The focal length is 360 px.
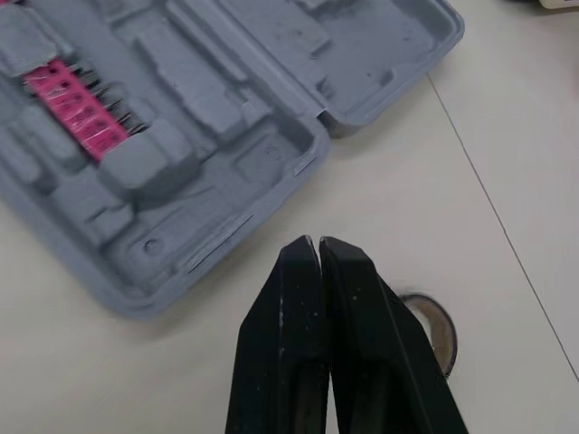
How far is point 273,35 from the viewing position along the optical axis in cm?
19.4

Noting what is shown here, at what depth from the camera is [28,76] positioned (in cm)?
14.8

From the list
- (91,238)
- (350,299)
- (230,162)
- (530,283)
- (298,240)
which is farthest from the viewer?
(530,283)

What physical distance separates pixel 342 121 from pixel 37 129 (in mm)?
138

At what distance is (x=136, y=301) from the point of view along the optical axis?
13.1 cm

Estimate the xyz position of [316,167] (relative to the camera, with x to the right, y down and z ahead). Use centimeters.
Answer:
(1.2, -2.4, 16.4)

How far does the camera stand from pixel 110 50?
6.59 inches

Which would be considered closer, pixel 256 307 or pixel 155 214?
pixel 256 307

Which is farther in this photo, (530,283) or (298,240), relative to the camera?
(530,283)

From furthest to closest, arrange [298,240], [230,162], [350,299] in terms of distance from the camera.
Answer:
[230,162]
[298,240]
[350,299]

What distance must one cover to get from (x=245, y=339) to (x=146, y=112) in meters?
0.137

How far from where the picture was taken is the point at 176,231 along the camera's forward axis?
14.9cm

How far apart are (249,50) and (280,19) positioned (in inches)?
1.48

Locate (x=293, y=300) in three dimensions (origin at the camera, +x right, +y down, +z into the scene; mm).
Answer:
(1, 15, 65)

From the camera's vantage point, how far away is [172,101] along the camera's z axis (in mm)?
171

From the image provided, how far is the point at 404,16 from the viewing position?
8.81 inches

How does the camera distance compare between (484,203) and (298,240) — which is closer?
(298,240)

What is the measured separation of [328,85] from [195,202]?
0.102m

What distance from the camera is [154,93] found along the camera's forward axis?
17.0cm

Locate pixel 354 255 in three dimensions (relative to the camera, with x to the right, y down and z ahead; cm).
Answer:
(1.4, 0.8, 7.8)

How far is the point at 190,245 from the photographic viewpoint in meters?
0.148

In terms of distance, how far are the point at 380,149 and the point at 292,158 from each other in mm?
55

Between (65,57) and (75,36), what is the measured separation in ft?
0.044
